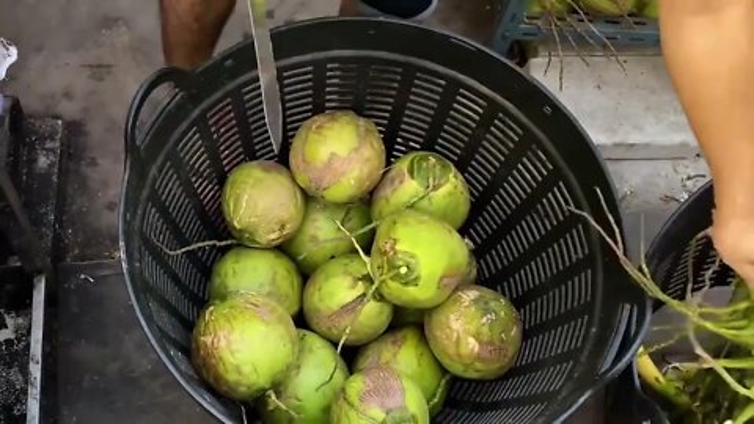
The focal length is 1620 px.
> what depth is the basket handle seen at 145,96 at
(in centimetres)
214.5 cm
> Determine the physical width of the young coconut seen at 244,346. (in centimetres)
14.0 cm
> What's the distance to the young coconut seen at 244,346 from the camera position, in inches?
83.5 in
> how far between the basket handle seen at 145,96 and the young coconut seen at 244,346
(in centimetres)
35.5 cm
